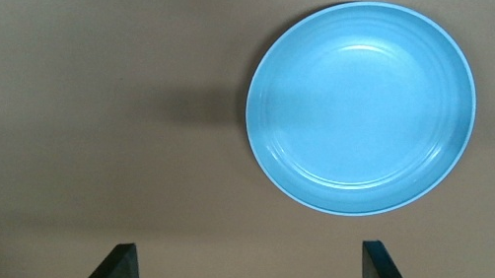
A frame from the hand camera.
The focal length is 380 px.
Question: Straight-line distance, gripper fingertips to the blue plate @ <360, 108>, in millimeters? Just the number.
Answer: 212

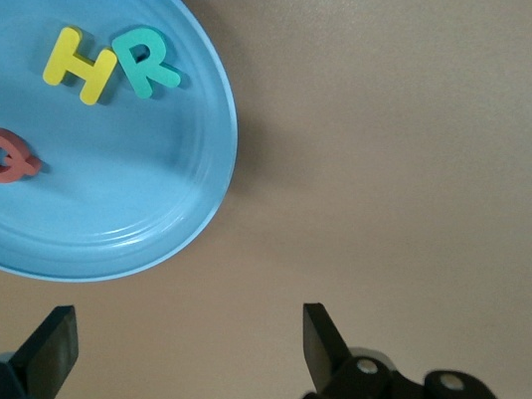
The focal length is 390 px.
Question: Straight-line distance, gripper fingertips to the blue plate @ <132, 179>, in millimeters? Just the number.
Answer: 96

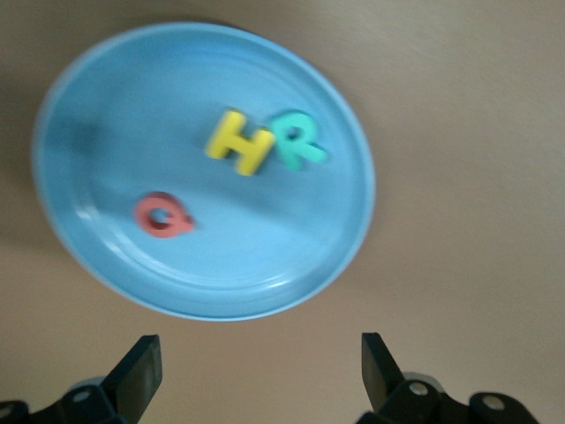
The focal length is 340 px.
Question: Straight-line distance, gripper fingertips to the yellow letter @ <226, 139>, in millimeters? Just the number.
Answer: 112

